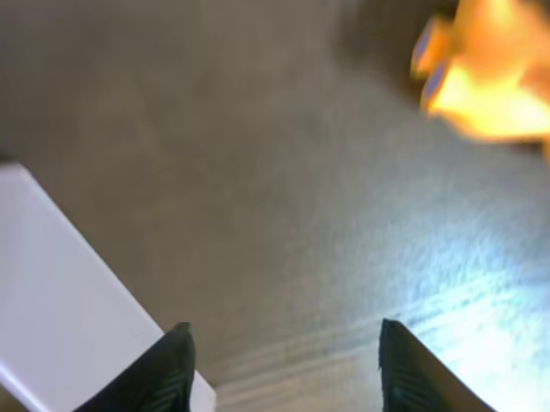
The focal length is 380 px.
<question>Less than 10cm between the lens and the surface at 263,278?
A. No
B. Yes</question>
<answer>A</answer>
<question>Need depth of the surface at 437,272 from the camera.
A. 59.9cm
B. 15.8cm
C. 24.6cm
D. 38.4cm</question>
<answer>C</answer>
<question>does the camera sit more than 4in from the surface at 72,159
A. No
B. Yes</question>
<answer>B</answer>
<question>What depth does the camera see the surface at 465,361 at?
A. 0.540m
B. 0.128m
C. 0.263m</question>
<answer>C</answer>
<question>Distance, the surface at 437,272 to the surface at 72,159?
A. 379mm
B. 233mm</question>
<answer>B</answer>
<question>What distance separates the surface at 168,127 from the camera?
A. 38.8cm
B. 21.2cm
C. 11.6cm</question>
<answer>B</answer>
